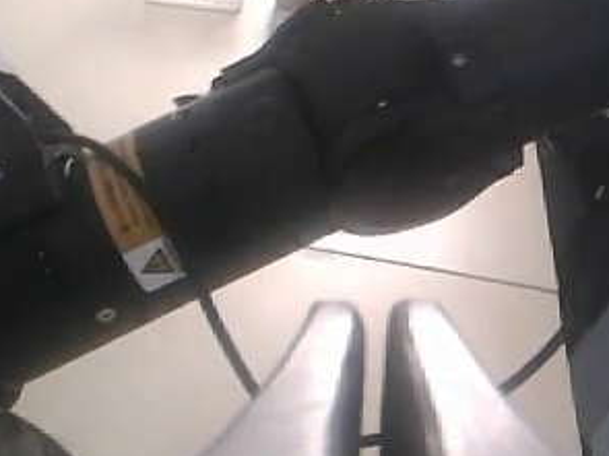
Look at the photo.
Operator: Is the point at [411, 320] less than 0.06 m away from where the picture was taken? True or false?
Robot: False
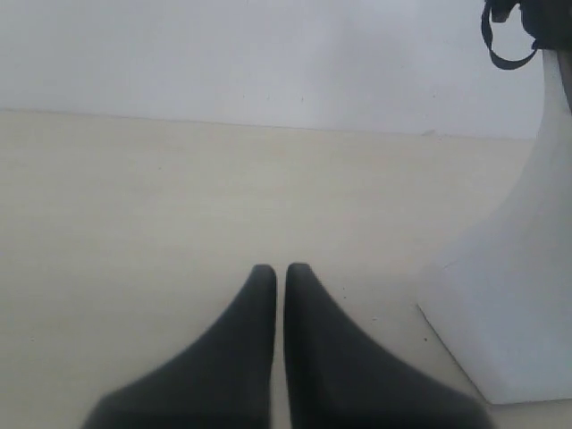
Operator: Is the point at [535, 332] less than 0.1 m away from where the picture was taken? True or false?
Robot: False
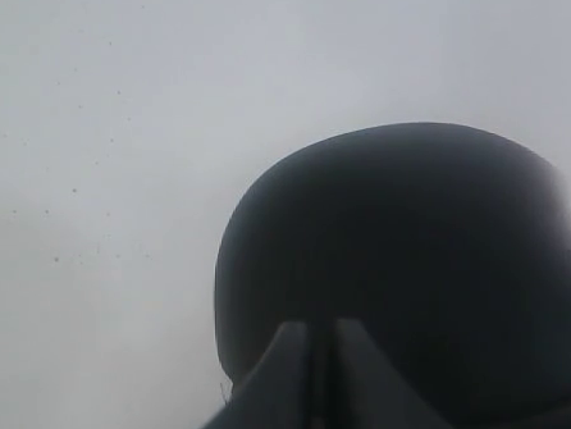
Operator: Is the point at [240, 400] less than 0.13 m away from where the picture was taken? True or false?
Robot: True
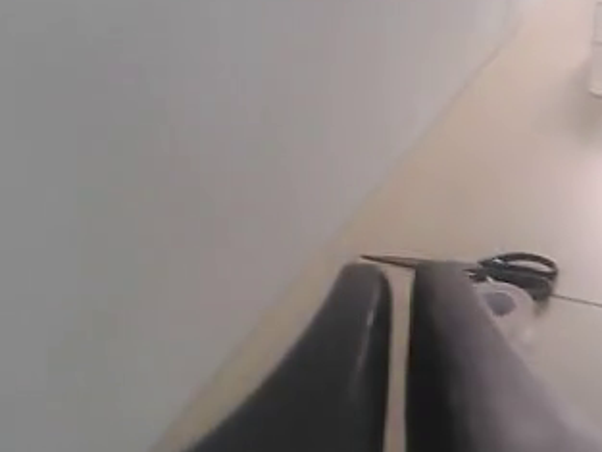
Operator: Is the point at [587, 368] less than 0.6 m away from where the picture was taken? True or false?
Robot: False
